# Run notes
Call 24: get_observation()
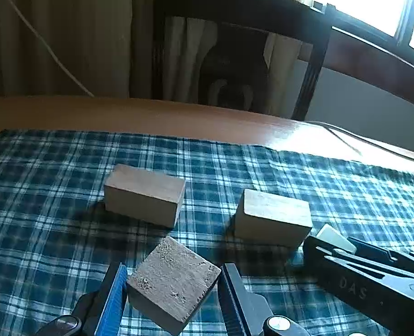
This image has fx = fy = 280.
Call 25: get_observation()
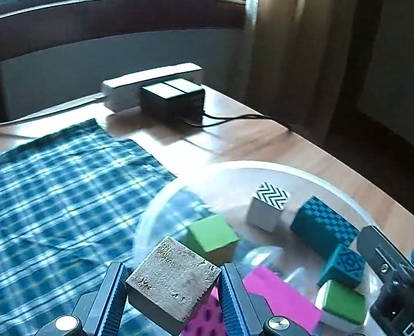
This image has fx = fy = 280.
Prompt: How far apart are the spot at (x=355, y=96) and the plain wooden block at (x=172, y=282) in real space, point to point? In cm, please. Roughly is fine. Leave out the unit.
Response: 274

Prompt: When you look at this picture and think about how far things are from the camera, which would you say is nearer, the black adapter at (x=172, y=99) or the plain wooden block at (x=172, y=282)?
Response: plain wooden block

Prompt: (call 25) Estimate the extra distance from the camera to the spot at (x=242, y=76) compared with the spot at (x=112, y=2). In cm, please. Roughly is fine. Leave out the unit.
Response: 39

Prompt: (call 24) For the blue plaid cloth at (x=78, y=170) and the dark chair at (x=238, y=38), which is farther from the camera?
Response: dark chair

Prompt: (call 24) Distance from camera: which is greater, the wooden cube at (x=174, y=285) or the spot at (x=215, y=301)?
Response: spot at (x=215, y=301)

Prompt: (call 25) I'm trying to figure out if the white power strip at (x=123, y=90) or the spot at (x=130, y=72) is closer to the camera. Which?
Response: white power strip at (x=123, y=90)

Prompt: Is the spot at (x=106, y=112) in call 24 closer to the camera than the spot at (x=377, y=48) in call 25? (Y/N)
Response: Y.

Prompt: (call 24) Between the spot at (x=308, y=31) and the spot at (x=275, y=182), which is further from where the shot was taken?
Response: spot at (x=308, y=31)

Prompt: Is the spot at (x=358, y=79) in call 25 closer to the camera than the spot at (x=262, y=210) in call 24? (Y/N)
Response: N.

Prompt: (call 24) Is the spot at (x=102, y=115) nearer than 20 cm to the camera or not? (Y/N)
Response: N.

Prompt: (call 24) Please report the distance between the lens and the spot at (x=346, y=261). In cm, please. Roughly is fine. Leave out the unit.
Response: 14

